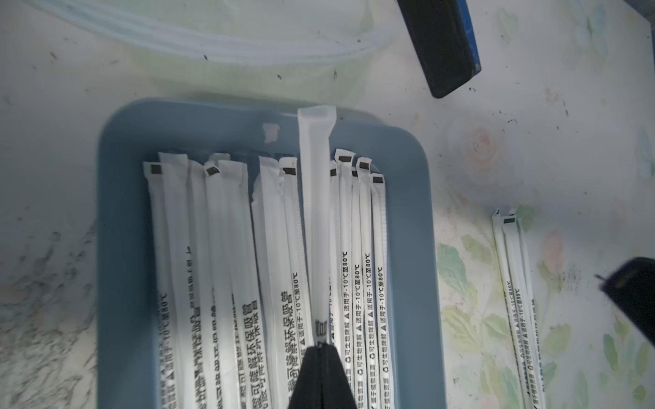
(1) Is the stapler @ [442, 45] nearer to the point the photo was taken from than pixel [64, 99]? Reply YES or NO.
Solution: NO
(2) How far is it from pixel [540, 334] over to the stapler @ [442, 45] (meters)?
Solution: 0.302 m
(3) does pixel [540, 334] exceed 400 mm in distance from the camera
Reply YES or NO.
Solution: NO
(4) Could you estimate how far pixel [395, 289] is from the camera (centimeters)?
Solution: 18.4 cm
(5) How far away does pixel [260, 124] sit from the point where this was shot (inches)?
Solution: 5.1 in
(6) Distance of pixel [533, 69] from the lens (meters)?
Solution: 0.281 m
